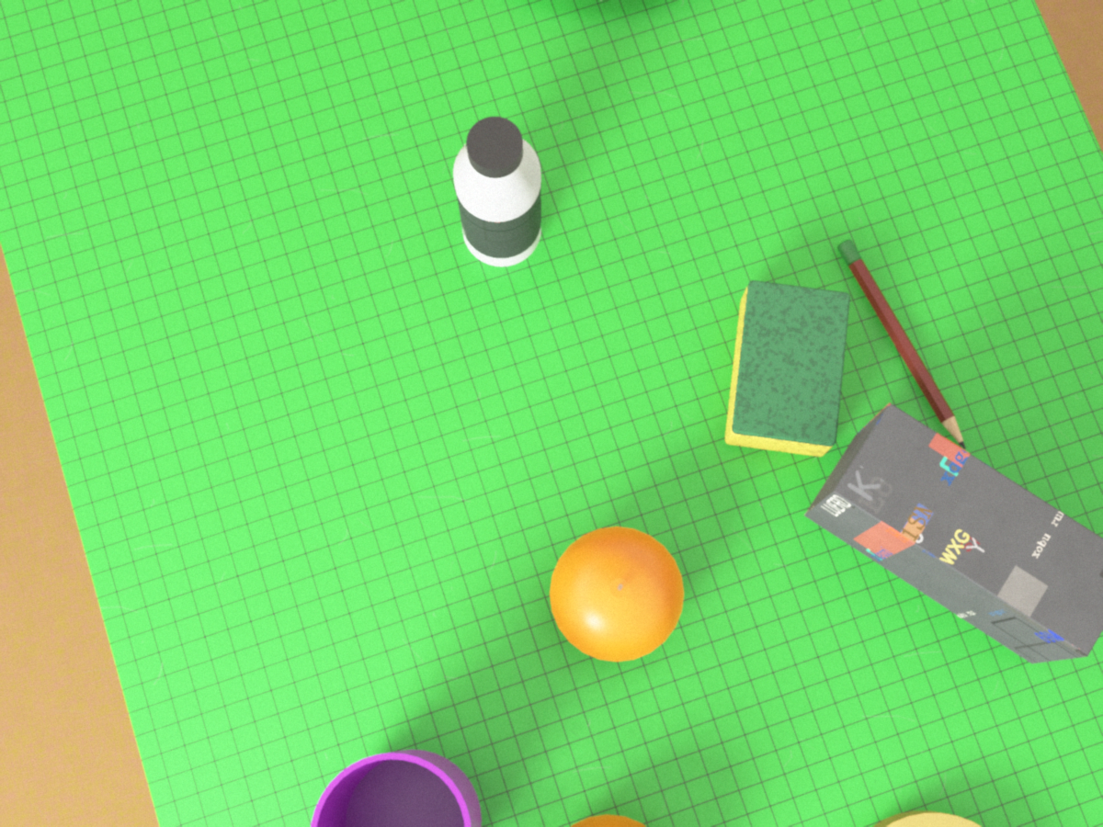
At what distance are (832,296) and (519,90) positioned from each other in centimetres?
23.8

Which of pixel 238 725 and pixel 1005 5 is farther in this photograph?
pixel 1005 5

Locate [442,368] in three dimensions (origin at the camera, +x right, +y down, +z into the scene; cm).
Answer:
(-6.6, -2.7, 88.2)

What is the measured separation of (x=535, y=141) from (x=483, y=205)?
13.0 cm

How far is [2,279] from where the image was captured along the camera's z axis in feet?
5.285

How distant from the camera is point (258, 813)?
82.7 cm

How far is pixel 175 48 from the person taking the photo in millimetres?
925

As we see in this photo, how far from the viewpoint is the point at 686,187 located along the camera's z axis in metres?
0.907

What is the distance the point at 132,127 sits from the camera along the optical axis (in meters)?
0.914

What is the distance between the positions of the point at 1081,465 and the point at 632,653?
29.9 centimetres

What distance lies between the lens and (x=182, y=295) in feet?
2.923

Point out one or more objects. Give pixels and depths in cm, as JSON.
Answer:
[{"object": "box", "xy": [967, 538], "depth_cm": 77.0}, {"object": "bottle", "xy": [498, 192], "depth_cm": 79.0}]

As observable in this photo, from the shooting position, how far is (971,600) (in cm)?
80.1

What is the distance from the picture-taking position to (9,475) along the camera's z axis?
5.134 ft

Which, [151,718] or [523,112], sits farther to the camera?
[523,112]

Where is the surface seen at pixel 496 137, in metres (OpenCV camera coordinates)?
(-0.029, -0.146, 0.768)

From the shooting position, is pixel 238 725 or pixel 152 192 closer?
pixel 238 725

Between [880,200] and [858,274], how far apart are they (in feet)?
0.177
